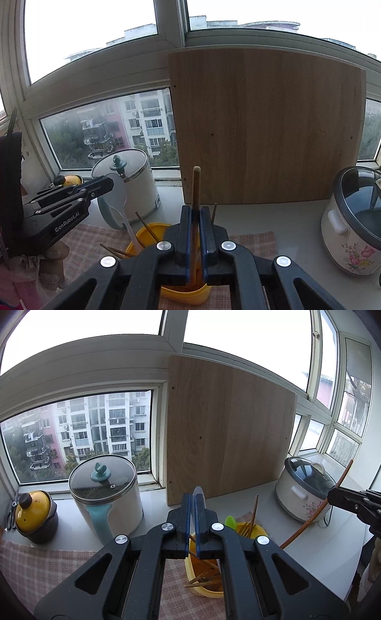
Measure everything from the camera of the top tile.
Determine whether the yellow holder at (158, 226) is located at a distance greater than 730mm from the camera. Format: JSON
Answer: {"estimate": false}
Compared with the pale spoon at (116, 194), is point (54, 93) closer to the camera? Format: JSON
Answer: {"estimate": false}
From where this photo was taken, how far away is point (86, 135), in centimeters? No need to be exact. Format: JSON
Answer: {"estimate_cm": 63}
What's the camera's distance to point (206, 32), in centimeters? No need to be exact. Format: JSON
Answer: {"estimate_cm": 40}
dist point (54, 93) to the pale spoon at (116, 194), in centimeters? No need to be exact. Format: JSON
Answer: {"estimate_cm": 52}
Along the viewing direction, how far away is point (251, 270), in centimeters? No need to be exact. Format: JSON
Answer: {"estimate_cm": 6}
